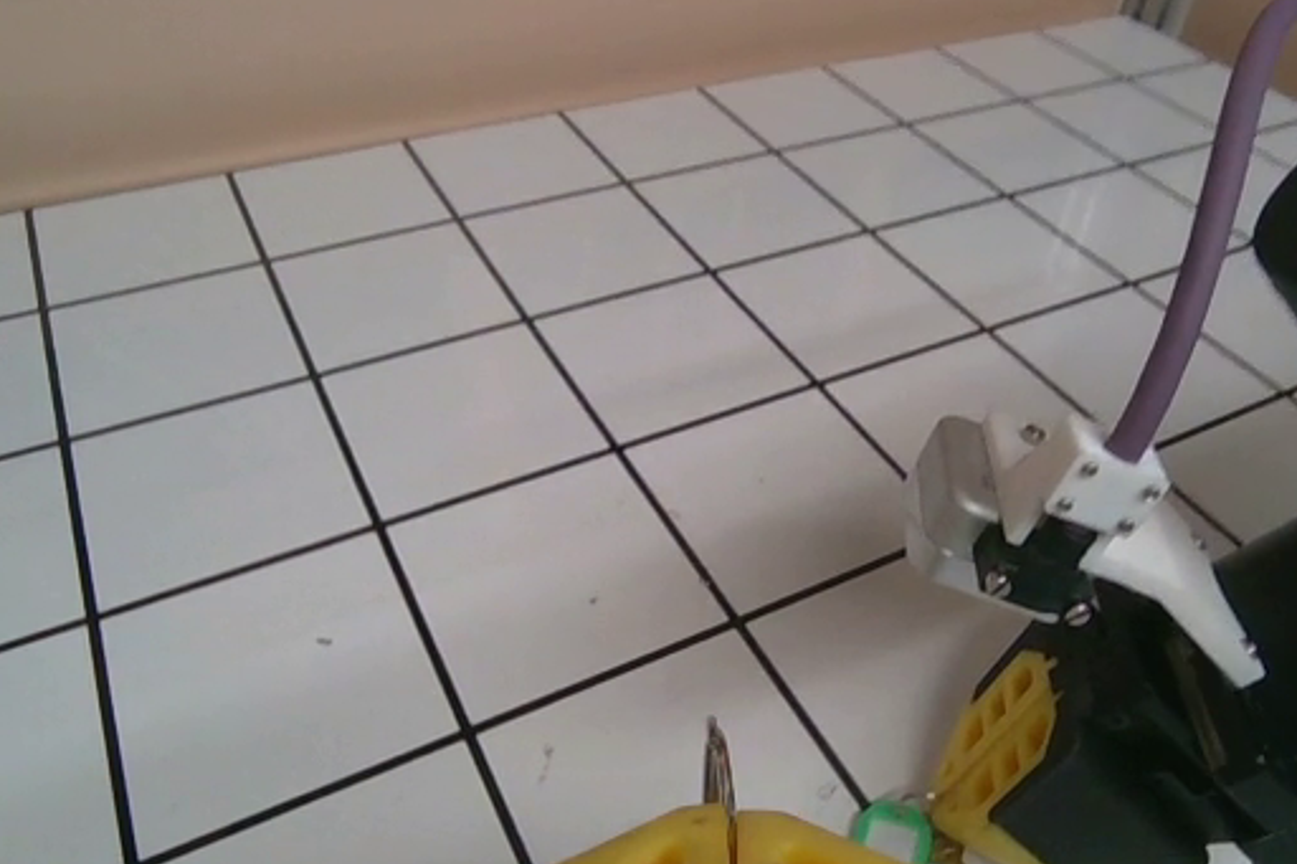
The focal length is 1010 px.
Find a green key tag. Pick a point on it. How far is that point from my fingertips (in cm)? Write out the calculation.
Where the fingertips would meet: at (727, 862), depth: about 9.4 cm
Green key tag: at (887, 827), depth: about 30.2 cm
Forward = object depth - fingertip depth = 30.2 - 9.4 = 20.8 cm
Right of the fingertips: about 5.2 cm
Down from the fingertips: about 6.5 cm
Distance = sqrt(forward^2 + right^2 + down^2) = sqrt(20.8^2 + 5.2^2 + 6.5^2) = 22.4 cm
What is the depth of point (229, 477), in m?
0.392
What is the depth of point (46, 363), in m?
0.434
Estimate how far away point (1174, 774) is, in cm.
25.0
